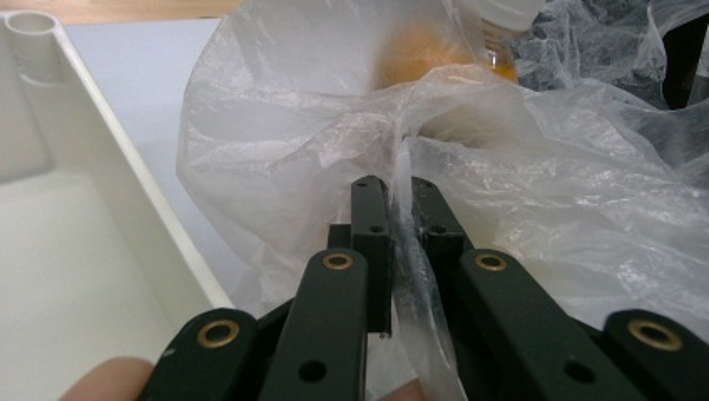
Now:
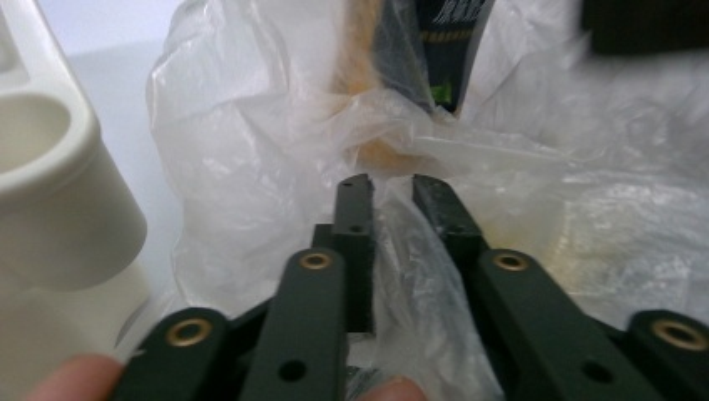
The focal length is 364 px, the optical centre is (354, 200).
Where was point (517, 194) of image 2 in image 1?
hidden
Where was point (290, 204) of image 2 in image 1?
hidden
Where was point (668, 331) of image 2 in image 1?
on the gripper
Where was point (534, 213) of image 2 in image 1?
hidden
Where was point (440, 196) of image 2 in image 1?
on the gripper
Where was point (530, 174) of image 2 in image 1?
hidden
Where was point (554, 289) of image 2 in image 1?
on the gripper
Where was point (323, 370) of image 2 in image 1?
on the gripper
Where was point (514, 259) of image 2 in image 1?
on the gripper
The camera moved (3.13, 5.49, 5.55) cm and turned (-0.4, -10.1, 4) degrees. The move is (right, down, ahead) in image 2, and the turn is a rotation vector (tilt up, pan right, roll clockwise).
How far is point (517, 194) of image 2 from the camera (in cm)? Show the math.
In image 1: hidden, so can't triangulate
Depth by eye ≈ 14.0 cm
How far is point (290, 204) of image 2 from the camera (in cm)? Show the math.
In image 1: hidden, so can't triangulate
Depth by eye ≈ 12.7 cm
